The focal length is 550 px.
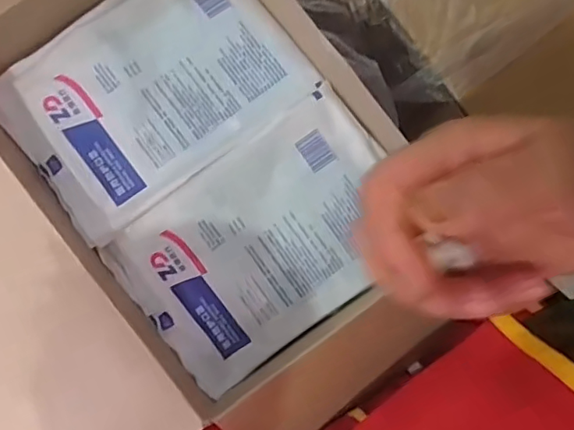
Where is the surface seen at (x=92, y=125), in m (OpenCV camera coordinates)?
(-0.129, -0.060, 0.366)

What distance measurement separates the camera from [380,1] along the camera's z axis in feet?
1.753

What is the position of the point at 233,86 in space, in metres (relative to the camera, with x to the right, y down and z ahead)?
(-0.036, -0.088, 0.377)

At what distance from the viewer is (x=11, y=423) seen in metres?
0.362

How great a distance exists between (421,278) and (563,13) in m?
0.419

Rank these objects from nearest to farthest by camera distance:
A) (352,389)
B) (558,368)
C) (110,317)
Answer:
(558,368) < (110,317) < (352,389)

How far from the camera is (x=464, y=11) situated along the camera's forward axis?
0.526m

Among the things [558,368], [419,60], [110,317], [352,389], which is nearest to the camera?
[558,368]

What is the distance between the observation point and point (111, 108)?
0.367 meters

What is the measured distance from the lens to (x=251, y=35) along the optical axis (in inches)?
14.94

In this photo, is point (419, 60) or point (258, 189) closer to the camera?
point (258, 189)

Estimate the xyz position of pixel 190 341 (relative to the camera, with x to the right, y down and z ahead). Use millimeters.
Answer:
(-64, 84, 366)

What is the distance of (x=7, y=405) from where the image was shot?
0.360 meters

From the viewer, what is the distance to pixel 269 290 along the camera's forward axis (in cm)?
37.0

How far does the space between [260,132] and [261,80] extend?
39 mm

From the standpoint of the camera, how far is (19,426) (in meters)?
0.360

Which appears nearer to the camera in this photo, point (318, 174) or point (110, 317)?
point (110, 317)

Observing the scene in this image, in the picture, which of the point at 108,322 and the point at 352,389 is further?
the point at 352,389

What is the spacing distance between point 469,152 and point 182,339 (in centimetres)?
23.5

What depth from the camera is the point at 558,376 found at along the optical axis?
23.2 cm

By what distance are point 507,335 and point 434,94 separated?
0.313 metres

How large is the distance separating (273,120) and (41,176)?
0.521 feet

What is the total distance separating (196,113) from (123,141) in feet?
0.170
